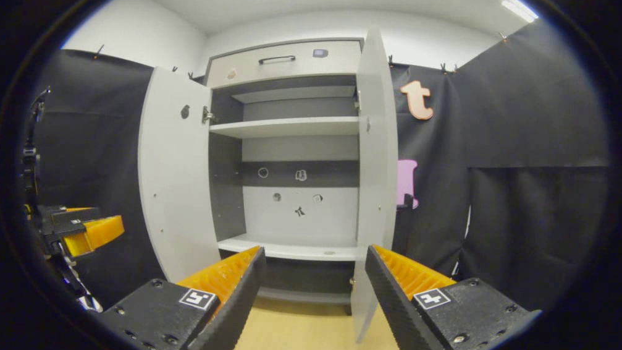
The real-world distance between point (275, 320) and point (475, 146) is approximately 45.5 in.
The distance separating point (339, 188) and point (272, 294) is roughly 17.2 in.
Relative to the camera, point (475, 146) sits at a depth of 28.7 in.
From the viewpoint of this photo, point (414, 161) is 30.7 in away.
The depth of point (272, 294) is 19.4 in.
